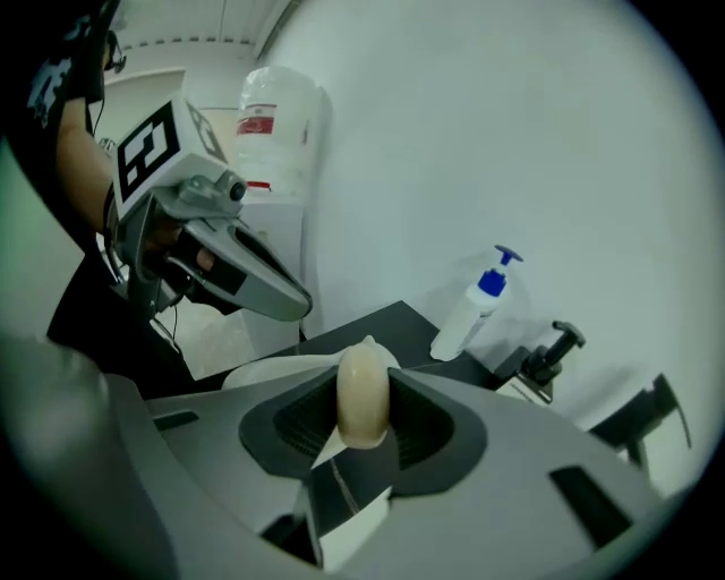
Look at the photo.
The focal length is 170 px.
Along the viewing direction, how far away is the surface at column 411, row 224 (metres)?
0.298
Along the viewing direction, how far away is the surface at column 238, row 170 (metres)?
0.429
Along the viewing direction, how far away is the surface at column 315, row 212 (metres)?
0.551
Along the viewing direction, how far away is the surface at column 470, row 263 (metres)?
0.233
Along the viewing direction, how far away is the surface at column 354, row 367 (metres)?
0.083
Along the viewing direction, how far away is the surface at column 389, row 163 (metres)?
0.300
